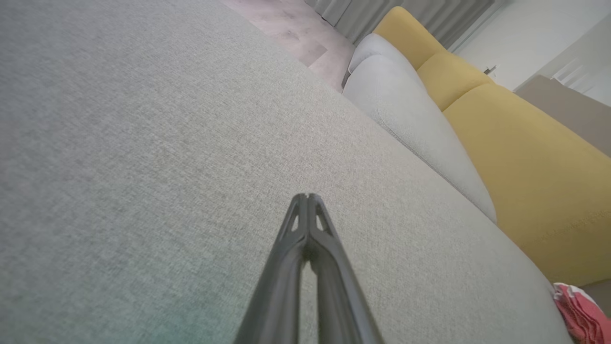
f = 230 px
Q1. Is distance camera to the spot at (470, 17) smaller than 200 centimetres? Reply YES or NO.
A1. NO.

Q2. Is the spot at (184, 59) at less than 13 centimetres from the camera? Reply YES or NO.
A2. NO.

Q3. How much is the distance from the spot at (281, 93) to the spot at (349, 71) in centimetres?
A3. ~162.4 centimetres.

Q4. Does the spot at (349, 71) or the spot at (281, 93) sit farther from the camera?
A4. The spot at (349, 71).

